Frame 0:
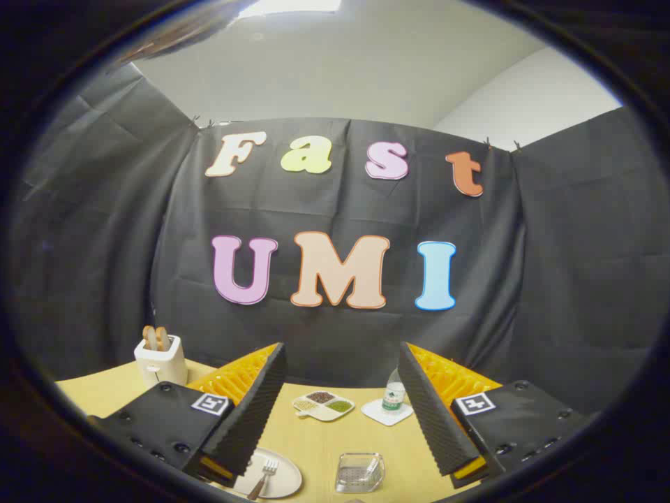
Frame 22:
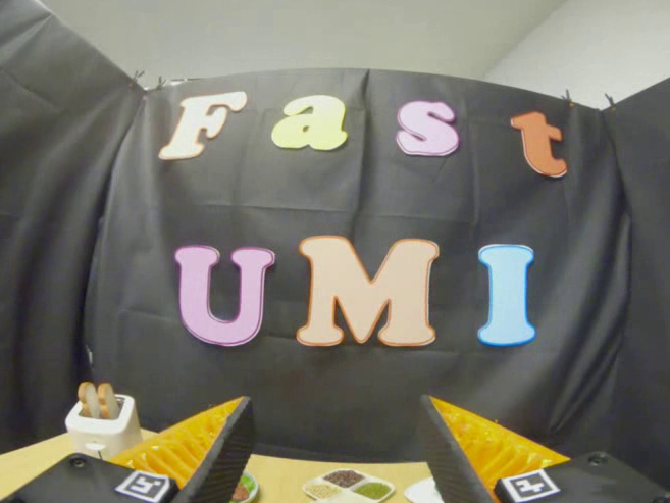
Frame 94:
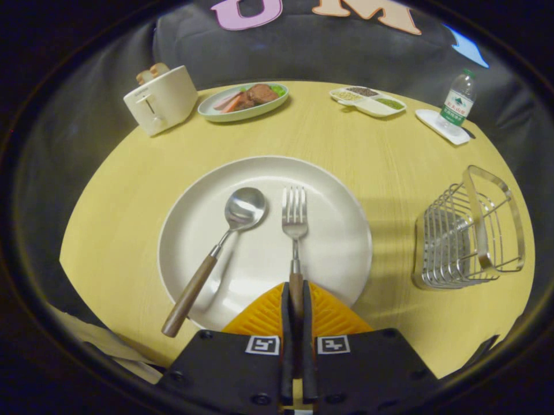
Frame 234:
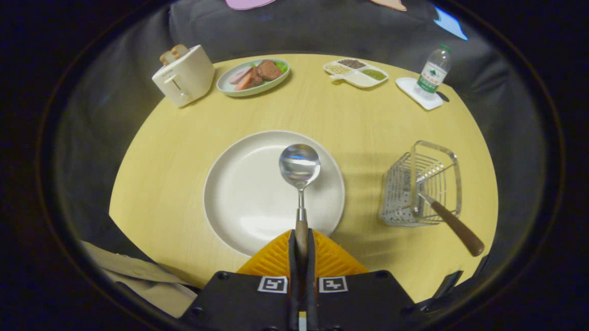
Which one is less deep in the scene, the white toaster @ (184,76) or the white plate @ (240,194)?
the white plate

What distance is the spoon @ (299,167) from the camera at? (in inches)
about 7.4 inches

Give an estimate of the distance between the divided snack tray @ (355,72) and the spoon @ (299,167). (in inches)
about 15.6 inches

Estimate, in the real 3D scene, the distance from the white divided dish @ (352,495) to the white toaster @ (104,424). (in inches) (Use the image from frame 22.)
about 20.5 inches

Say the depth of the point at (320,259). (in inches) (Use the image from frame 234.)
about 3.6 inches

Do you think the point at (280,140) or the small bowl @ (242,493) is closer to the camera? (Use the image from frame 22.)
the small bowl @ (242,493)

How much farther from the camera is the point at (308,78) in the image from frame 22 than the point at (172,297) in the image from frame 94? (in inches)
37.6 inches

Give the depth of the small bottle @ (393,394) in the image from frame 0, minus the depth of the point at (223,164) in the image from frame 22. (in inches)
-19.5 inches

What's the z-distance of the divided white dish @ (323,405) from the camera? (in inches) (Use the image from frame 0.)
about 22.1 inches

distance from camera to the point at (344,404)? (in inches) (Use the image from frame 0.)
about 22.7 inches

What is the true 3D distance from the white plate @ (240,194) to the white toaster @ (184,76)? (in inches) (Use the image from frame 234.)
about 15.3 inches

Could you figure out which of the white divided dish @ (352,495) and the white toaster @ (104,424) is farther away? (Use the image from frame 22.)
the white divided dish

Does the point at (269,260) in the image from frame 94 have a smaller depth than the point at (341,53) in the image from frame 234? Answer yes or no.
yes

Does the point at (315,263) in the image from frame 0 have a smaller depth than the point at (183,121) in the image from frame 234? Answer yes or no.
no

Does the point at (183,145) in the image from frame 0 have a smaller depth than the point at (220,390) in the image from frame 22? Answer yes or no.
no

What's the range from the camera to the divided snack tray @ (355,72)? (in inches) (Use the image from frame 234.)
about 14.8 inches

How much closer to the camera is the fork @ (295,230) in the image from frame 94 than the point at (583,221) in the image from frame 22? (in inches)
25.6 inches

